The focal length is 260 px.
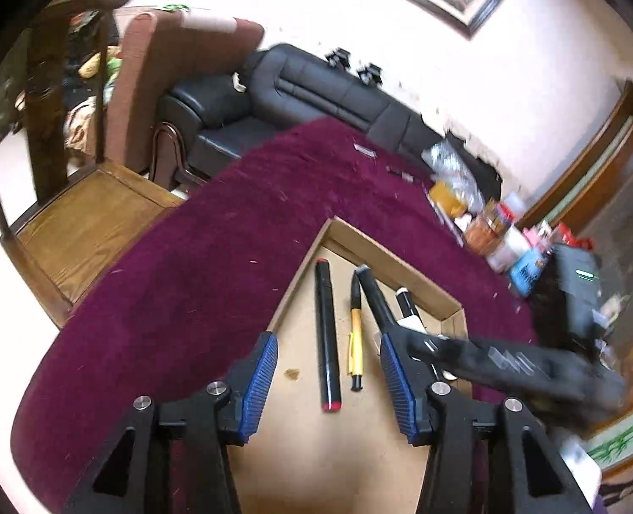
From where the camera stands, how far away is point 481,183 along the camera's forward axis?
1384mm

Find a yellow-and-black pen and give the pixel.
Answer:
(356, 325)

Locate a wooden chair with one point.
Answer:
[84, 215]

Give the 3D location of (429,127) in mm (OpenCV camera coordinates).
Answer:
(662, -787, 1310)

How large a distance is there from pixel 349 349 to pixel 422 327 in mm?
80

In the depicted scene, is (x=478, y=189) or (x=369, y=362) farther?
(x=478, y=189)

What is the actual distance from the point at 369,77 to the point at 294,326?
61.19 inches

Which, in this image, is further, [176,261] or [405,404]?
[176,261]

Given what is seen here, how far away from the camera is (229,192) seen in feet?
0.888

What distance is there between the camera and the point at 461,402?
62 millimetres

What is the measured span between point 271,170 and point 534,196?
212.3 centimetres

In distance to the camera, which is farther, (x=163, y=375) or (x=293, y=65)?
(x=293, y=65)

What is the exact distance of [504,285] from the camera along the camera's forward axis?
52.4cm

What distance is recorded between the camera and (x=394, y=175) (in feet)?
1.872

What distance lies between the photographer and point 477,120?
131.1 cm

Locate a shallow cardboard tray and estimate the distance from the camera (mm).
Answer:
[369,250], 285 mm

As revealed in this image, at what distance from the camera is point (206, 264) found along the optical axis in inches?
7.99

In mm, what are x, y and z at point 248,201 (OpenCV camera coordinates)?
(-75, -61, 276)

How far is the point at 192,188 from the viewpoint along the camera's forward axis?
44.45 inches

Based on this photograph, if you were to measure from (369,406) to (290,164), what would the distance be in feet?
1.077

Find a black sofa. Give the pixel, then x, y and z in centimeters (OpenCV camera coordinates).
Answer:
[291, 97], at (-14.4, -89.5, 125.2)
